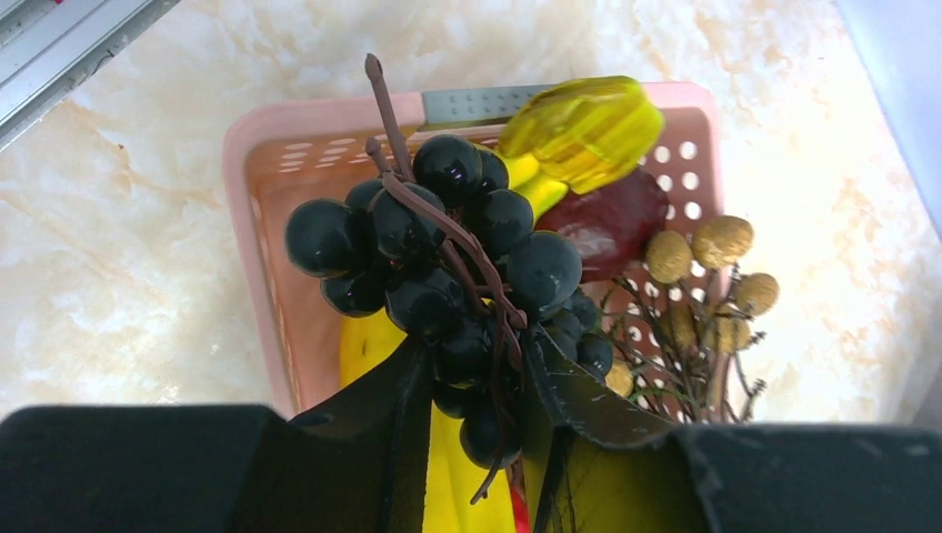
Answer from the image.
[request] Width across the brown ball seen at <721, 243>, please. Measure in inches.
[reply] 1.0 in
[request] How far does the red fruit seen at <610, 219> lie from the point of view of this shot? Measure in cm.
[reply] 21.3 cm
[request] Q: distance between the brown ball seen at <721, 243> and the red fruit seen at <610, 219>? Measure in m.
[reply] 0.050 m
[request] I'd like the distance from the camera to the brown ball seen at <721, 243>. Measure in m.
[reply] 0.211 m
